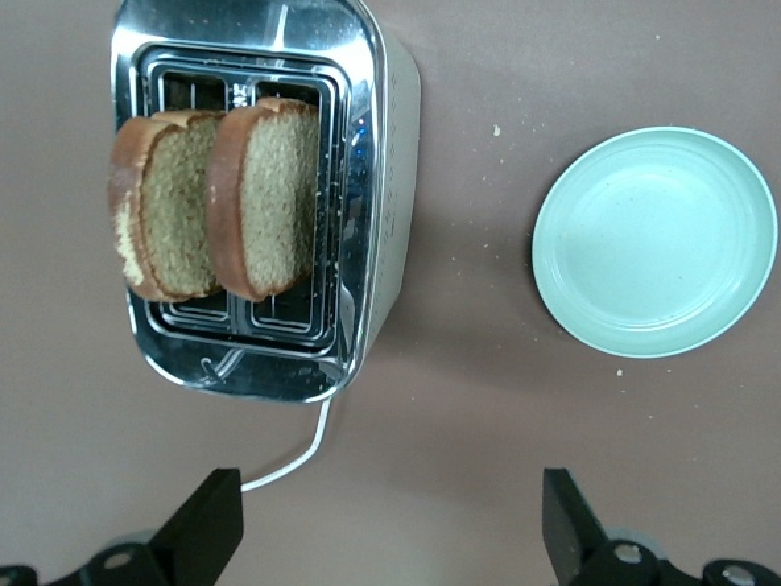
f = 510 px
[request] Current distance from fingertips to the toaster in millimetres? Roughly is fine. Number only.
[reply] 237
[request] Current distance from fingertips to the bread slice at (x=160, y=153) in millimetres? Roughly is fine. Number only.
[reply] 199
[request] Current distance from fingertips to the plate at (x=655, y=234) in millimetres? Roughly is fine. Number only.
[reply] 364
